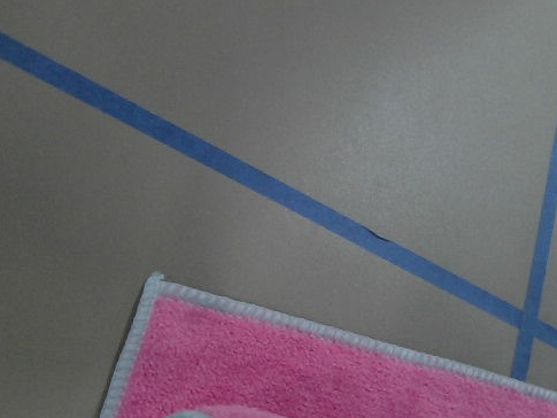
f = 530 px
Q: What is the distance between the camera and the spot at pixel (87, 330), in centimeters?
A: 20.2cm.
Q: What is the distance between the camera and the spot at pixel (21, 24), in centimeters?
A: 22.0cm.
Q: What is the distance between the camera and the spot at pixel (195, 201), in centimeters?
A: 22.7cm.
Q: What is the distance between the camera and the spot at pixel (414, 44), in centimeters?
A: 29.0cm.
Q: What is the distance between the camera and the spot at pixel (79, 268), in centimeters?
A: 20.6cm.
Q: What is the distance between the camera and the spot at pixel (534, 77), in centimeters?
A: 31.6cm.
